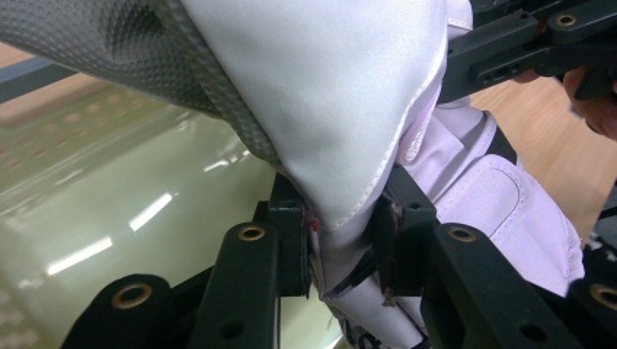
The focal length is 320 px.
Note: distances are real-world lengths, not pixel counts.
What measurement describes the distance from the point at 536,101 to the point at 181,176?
473mm

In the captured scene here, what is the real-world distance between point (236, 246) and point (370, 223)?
0.125 feet

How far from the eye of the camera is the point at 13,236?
8.22 inches

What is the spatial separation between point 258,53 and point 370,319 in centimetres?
7.5

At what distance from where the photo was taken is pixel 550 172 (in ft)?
1.28

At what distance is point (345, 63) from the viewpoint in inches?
2.47

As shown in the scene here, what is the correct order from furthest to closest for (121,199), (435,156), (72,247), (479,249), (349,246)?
(121,199)
(72,247)
(435,156)
(349,246)
(479,249)

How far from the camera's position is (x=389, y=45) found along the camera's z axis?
66mm

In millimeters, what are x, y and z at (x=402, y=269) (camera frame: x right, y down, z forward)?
(23, 23, 76)

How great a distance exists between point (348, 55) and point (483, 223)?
0.226ft

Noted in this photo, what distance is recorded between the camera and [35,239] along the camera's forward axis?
212 millimetres

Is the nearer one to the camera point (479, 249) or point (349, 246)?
point (479, 249)

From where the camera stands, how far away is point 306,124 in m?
0.07

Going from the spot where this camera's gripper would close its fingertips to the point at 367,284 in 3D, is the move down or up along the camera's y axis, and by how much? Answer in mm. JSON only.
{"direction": "down", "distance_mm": 23}

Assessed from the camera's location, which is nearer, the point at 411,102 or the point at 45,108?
the point at 411,102

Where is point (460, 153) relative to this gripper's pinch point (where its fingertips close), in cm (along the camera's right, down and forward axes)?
(4.6, -1.5, 0.2)

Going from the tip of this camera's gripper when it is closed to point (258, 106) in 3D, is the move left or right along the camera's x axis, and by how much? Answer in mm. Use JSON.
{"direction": "left", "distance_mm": 20}

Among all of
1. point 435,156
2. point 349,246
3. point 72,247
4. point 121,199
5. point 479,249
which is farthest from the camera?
point 121,199

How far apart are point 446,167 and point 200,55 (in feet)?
0.29

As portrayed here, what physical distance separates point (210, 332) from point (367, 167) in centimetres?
4.6

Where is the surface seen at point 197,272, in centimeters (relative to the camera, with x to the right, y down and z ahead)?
(-8.3, 7.3, 23.5)

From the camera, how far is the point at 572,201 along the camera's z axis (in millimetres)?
380

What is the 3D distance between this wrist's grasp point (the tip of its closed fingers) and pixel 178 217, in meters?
0.17

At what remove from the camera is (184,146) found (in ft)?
0.89

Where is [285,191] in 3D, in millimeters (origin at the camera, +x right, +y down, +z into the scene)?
(-6, 4, 84)

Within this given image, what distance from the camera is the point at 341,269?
0.295ft

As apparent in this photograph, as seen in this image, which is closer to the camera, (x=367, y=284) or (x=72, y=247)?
(x=367, y=284)
